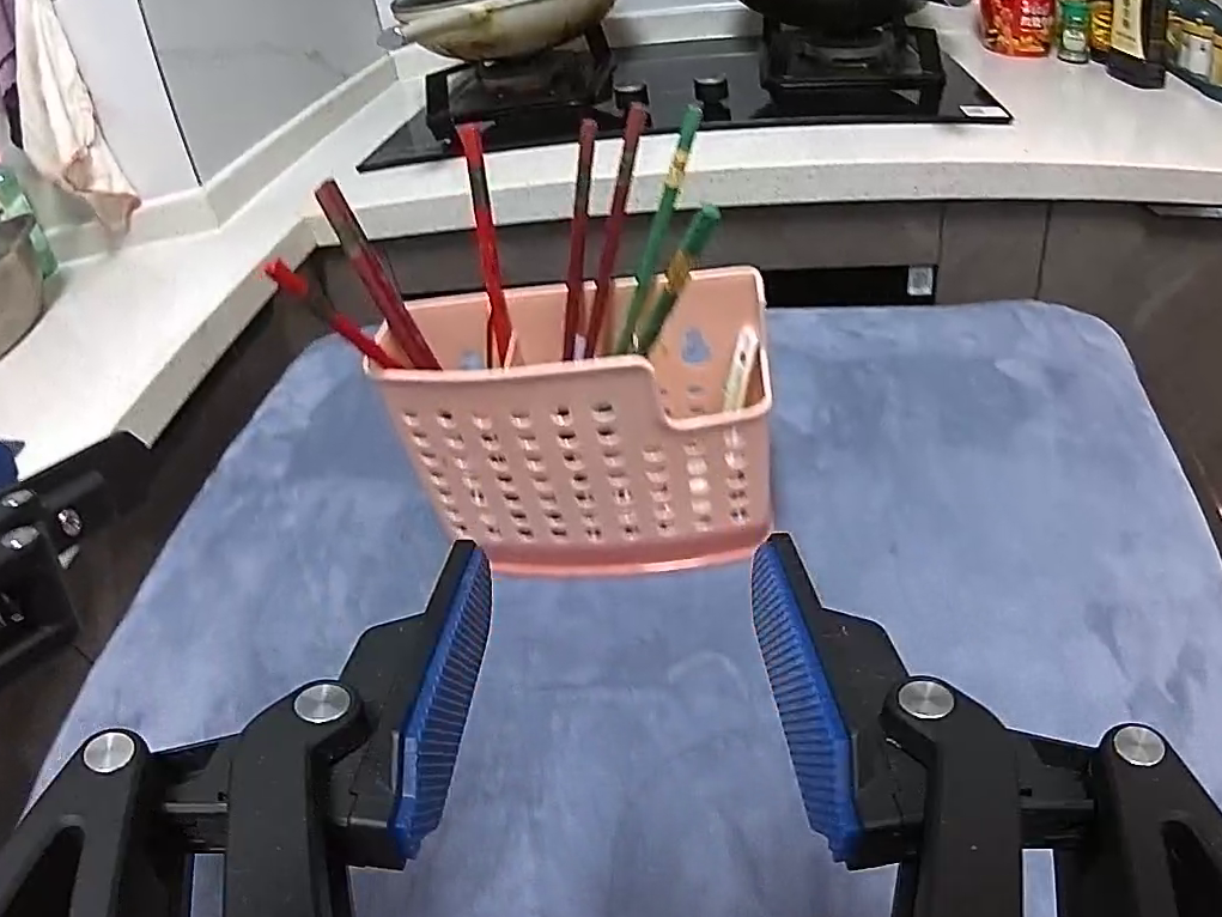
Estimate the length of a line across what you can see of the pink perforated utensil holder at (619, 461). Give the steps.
Physical span ≈ 18.0 cm
Edges: (404, 447), (770, 411)
Apparent span = √((770 − 404)² + (447 − 411)²) = 368 px
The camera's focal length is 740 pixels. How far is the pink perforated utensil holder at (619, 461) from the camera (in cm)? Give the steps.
Depth = focal length × physical span / apparent span = 740 × 18.0 / 368 = 36.2 cm
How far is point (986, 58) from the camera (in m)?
0.91
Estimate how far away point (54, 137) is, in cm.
65.2
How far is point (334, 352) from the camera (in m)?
0.63
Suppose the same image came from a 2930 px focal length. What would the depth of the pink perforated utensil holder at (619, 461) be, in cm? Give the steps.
Depth = focal length × physical span / apparent span = 2930 × 18.0 / 368 = 143.3 cm
